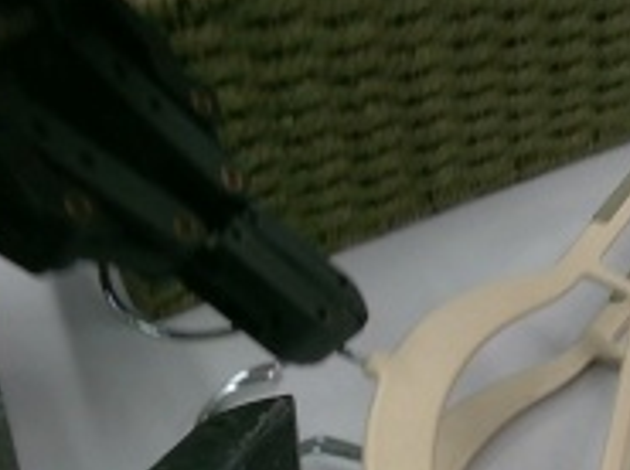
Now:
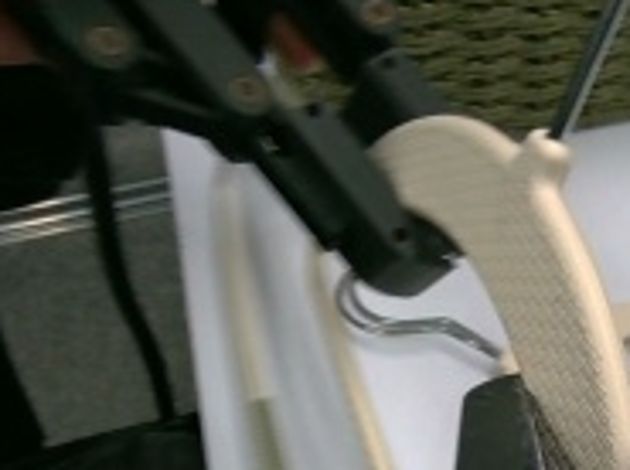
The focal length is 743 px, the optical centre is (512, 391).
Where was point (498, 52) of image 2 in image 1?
[322, 156]
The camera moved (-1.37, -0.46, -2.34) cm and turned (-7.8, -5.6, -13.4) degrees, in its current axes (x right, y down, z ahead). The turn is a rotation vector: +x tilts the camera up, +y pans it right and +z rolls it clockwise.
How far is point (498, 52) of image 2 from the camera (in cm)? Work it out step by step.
Match in image 1: (322, 156)
Lens distortion: small
With the camera's turn undone = (322, 156) rotated by (7.8, 5.6, 13.4) degrees = (462, 13)
Parallax in y = 13 - 52 = -39 px
Pixels from centre = 13 - 391 = -378 px
Depth = (focal length * move down - pixels from centre * move ahead) / parallax = (743 * (-0.46) - (-378) * (-2.34)) / (-39) = (-341.78 - 884.52) / (-39) = -1226.3 / (-39) = 31.4 cm
